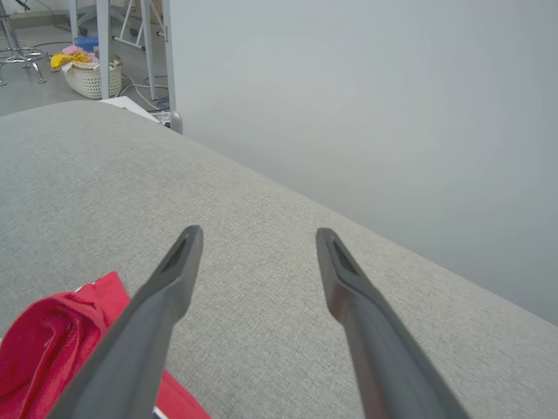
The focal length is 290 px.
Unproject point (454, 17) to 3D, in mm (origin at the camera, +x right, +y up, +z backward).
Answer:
(230, 252, -387)

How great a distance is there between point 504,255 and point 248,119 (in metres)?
0.555

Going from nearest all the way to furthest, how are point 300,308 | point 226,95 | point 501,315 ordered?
point 300,308 → point 501,315 → point 226,95

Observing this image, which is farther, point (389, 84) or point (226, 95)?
point (226, 95)

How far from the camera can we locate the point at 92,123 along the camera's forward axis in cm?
44.7

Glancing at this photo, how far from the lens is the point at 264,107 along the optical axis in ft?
2.040

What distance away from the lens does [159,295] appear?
71 mm

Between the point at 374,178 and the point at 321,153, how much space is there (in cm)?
11.6

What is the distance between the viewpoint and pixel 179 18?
629 mm

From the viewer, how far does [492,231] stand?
0.501 m

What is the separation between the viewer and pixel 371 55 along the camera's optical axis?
1.515 feet

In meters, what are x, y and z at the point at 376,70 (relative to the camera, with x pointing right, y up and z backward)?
(0.154, 0.222, -0.469)

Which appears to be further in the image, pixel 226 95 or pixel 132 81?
pixel 132 81

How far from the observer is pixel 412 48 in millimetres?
430

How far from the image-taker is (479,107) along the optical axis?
0.425 meters

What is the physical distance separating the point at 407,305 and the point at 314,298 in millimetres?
97

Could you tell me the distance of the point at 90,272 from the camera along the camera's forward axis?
0.799ft

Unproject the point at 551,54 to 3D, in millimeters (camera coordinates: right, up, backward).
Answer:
(327, 187, -357)

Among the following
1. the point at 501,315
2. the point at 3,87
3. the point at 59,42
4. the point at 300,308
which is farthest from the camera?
the point at 59,42

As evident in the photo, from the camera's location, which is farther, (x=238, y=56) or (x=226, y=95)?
(x=226, y=95)

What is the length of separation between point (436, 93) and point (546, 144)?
156 millimetres

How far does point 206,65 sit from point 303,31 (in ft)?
0.881

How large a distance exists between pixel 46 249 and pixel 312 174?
503 millimetres
